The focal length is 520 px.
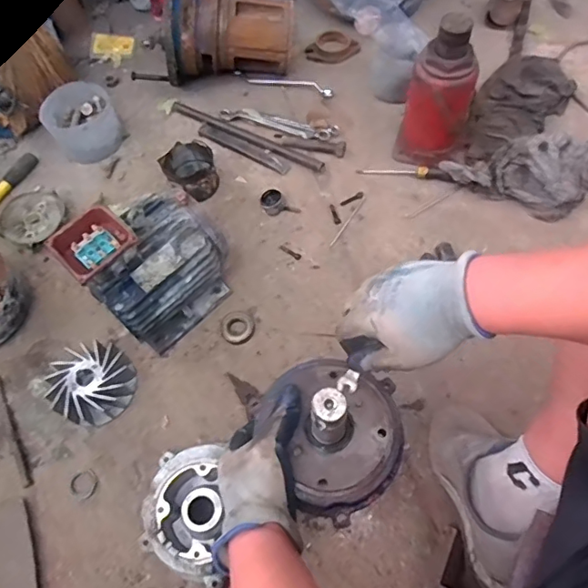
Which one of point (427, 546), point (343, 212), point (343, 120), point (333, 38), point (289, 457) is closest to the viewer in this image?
point (289, 457)

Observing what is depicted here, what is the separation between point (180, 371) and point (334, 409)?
530 millimetres

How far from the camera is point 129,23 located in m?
1.381

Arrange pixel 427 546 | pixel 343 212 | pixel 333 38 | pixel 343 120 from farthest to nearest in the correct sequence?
pixel 333 38 → pixel 343 120 → pixel 343 212 → pixel 427 546

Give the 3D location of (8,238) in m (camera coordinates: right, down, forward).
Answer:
(-0.565, -0.111, 1.036)

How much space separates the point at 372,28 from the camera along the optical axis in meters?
1.105

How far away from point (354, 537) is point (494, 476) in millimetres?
253

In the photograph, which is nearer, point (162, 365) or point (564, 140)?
point (162, 365)

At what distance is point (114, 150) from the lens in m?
1.156

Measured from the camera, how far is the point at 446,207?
1.024 meters

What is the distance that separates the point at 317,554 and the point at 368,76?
1026mm

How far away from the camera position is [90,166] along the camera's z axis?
1.153m

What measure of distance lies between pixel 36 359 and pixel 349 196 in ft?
2.182

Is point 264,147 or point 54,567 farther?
point 264,147

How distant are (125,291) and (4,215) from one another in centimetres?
42.7

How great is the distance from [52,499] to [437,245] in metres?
0.783

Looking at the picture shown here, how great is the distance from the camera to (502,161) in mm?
1035

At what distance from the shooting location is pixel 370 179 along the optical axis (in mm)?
1071

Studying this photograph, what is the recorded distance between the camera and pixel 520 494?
0.605 metres

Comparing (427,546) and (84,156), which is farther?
(84,156)

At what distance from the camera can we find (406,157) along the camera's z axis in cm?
107.9

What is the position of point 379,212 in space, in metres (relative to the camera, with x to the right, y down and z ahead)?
(0.168, -0.161, 1.035)

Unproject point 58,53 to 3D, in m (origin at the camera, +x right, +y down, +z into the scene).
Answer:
(-0.540, -0.552, 1.201)
